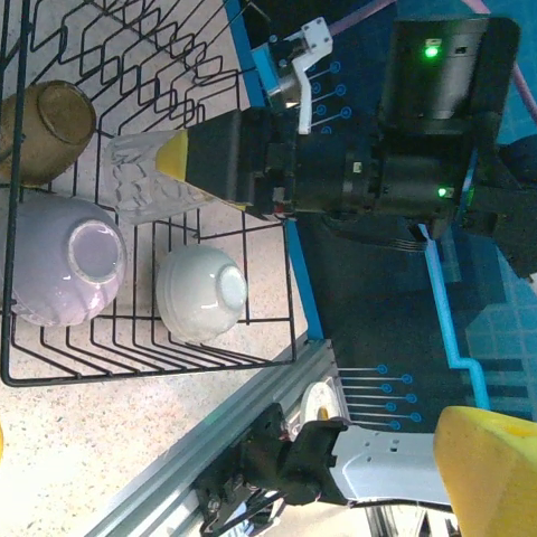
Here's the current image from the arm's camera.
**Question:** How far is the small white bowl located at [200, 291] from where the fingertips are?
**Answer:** 36.0cm.

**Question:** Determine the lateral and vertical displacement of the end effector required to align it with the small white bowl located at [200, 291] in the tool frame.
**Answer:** 1.6cm to the left / 15.5cm down.

